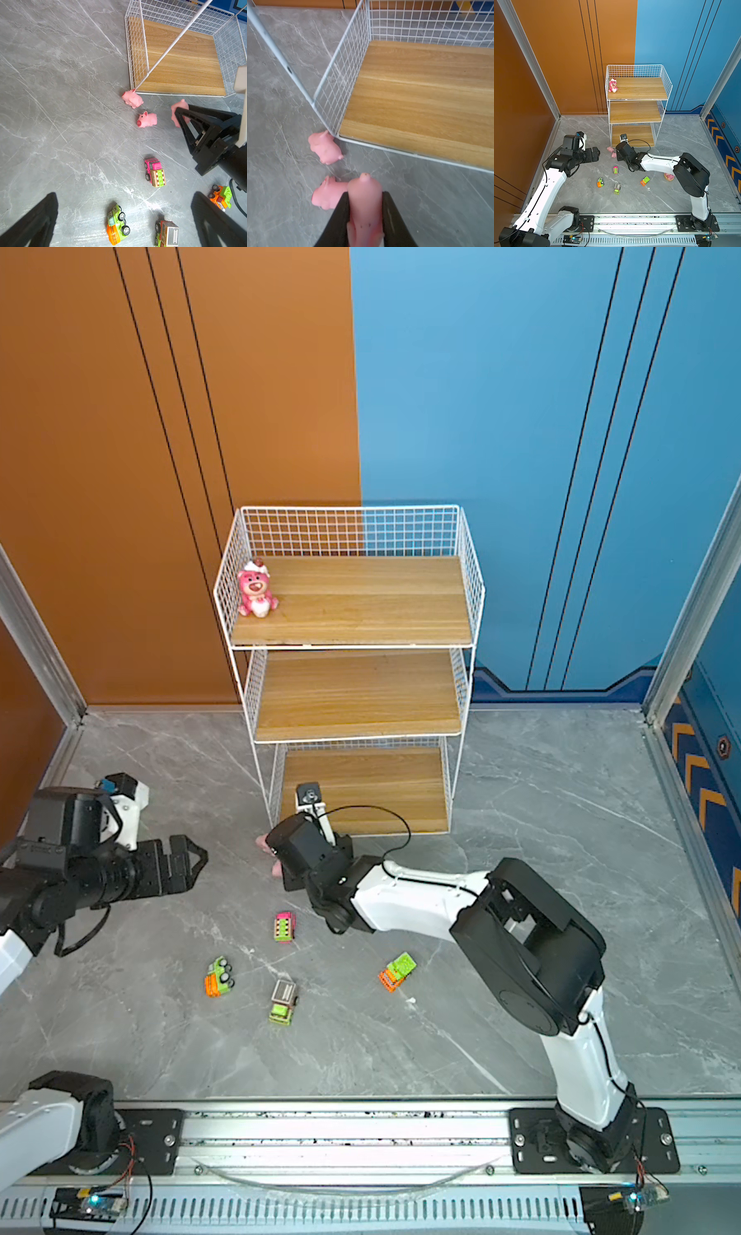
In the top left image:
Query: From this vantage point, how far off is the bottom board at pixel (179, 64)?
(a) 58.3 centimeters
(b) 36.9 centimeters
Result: b
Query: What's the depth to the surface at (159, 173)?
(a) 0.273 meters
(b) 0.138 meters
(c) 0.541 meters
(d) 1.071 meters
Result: a
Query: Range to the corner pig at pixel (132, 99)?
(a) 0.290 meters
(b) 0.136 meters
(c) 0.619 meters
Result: a
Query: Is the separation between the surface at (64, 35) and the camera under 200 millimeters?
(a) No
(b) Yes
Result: a
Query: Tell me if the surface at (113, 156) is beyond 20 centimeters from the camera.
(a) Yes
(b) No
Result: a
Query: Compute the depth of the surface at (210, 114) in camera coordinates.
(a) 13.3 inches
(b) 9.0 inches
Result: b
